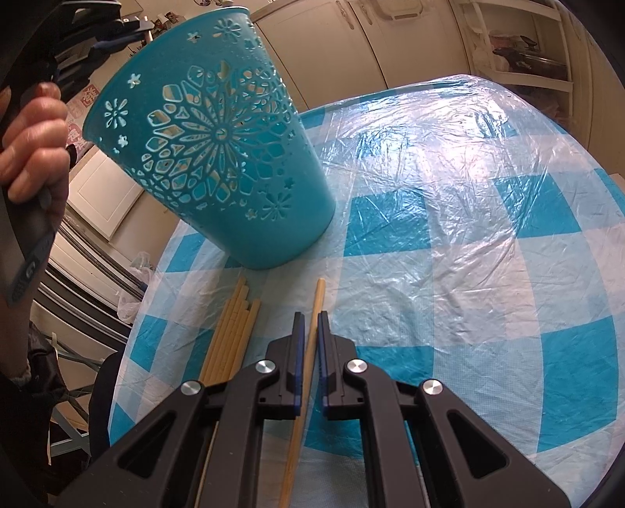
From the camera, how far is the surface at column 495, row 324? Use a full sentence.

Along the camera's viewing axis, the surface at column 495, row 324 is 3.3 in out.

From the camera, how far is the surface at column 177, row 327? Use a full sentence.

The distance from the camera to the surface at column 177, row 327 is 7.3 in.

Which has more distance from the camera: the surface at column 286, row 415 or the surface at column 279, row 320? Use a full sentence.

In terms of distance to the camera, between the surface at column 279, row 320 and the surface at column 286, row 415 the larger belongs to the surface at column 279, row 320.

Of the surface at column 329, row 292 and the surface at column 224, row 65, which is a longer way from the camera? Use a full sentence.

Depth comparison of the surface at column 329, row 292 and the surface at column 224, row 65: the farther is the surface at column 329, row 292.

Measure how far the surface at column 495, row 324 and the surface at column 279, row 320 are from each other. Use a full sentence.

Taking depth into account, the surface at column 495, row 324 and the surface at column 279, row 320 are 4.8 in apart.

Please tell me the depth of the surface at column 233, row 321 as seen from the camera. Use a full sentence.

The distance between the camera and the surface at column 233, row 321 comes out to 6.2 in.

